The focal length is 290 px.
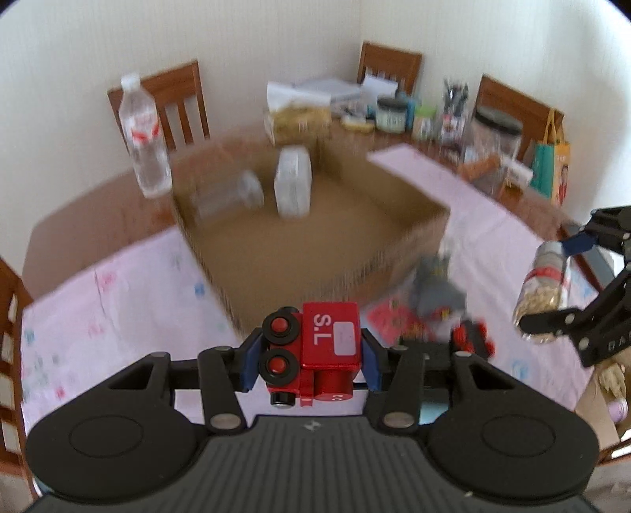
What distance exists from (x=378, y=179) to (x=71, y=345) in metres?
0.45

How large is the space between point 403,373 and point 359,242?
0.28 meters

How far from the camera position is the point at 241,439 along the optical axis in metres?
0.05

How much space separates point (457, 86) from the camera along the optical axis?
1.582ft

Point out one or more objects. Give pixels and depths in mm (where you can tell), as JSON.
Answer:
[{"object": "red toy train", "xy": [316, 353], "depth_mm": 128}, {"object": "clear jar", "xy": [229, 197]}]

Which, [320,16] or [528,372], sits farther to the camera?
[320,16]

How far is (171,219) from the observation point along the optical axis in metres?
0.41

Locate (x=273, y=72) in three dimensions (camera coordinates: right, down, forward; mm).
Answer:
(-184, -922, 1178)

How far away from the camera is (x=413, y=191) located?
1.069ft

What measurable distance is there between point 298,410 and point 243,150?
1.645 ft

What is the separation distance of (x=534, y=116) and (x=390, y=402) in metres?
1.20

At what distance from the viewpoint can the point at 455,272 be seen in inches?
13.07

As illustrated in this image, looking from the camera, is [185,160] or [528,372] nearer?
[528,372]

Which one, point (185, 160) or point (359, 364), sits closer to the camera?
point (359, 364)

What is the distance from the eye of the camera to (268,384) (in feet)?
0.40

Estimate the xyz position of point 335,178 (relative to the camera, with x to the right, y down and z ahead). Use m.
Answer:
(0.037, -0.135, 0.447)

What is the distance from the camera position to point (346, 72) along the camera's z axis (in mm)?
1393

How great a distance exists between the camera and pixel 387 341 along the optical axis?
0.27 meters
